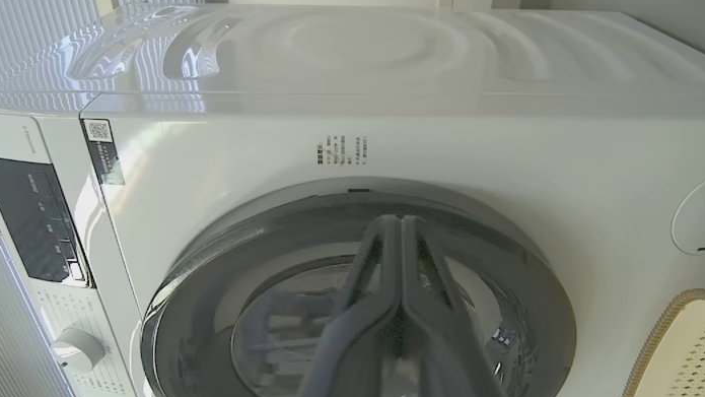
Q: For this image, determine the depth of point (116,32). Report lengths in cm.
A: 61.1 centimetres
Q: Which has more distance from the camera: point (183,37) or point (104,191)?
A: point (183,37)
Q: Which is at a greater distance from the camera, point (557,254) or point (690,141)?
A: point (557,254)
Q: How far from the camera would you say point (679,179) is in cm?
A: 44.0 centimetres
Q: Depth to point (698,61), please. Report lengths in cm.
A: 50.3 centimetres
